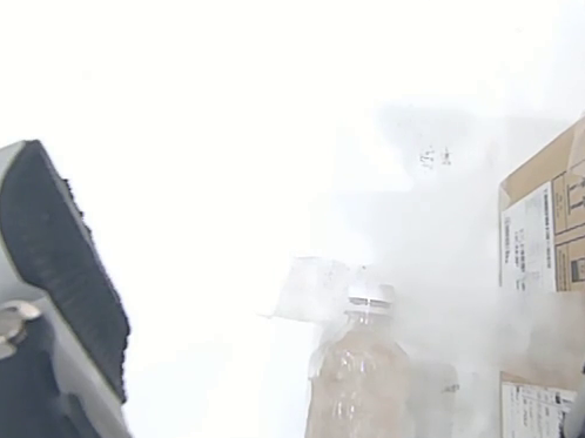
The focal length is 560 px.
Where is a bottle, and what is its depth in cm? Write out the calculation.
Position in the image: (356, 437)
Endpoints: (310, 398), (407, 413)
Size in pixels = sqrt((407 - 310)^2 + (413 - 398)^2) = 98 px
Physical size ≈ 6.7 cm
Depth = focal length * physical size / size in pixels = 560 * 6.7 / 98 = 38.3 cm
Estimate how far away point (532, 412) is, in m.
0.33
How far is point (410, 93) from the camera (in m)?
0.45
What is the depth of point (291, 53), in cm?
44.8
